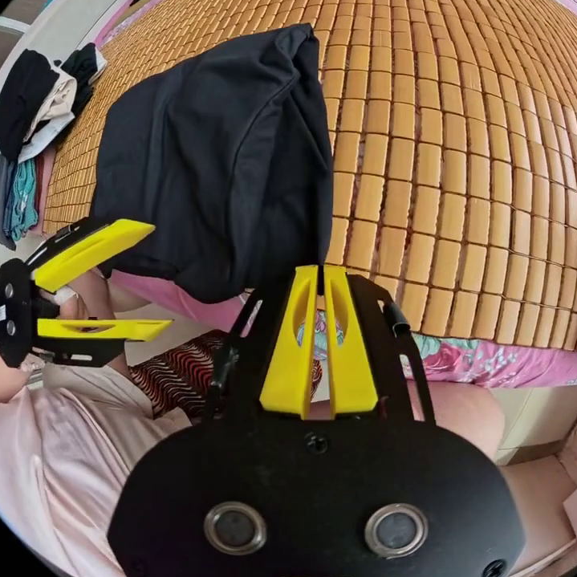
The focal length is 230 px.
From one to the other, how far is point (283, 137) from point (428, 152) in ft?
0.384

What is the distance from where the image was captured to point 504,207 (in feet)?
0.385

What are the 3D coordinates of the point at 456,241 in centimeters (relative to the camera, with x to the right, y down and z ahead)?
(12.6, -3.4, 13.8)

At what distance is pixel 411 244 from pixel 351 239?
47 millimetres

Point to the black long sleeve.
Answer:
[212, 154]

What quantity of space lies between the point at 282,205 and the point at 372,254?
3.11 inches

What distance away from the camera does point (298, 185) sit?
15.7cm

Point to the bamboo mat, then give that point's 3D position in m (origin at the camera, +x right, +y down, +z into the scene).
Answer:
[453,115], at (0.135, -0.144, 0.119)

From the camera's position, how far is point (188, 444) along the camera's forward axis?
48 millimetres

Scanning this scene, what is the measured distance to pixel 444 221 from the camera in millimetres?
139

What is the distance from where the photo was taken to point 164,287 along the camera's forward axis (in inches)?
9.99

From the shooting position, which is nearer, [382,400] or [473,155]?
[382,400]

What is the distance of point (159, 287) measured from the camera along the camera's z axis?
0.259 m

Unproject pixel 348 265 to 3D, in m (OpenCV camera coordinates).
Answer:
(0.046, -0.018, 0.168)

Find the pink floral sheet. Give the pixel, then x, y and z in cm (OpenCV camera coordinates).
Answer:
(477, 359), at (15.7, 6.6, 14.4)

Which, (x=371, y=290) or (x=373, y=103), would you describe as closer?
(x=371, y=290)

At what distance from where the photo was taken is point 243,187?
156mm

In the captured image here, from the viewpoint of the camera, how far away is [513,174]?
0.109 metres

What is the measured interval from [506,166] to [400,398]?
20.3 centimetres

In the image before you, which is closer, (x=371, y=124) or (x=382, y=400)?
(x=382, y=400)
